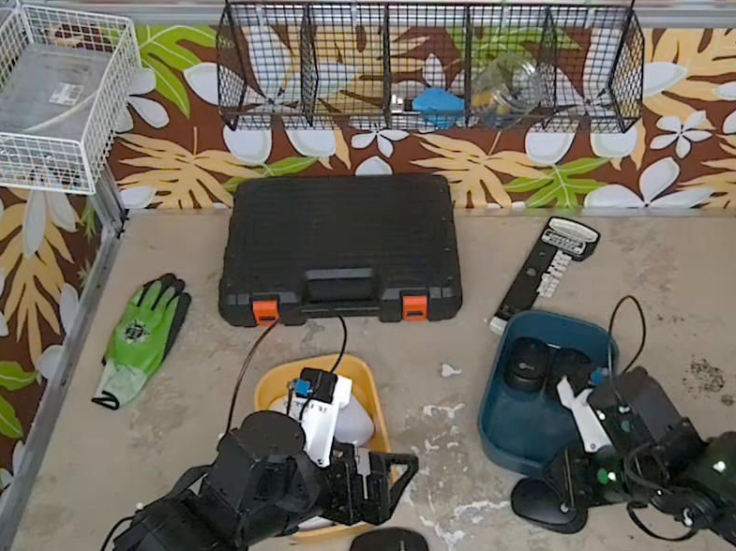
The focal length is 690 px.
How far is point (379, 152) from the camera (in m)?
1.168
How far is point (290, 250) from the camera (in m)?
1.061
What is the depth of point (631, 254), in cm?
117.4
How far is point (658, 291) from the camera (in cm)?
112.6
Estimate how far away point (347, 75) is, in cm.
101.0
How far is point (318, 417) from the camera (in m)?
0.680
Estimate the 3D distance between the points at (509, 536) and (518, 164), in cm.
61.1
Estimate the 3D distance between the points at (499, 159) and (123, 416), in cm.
71.6
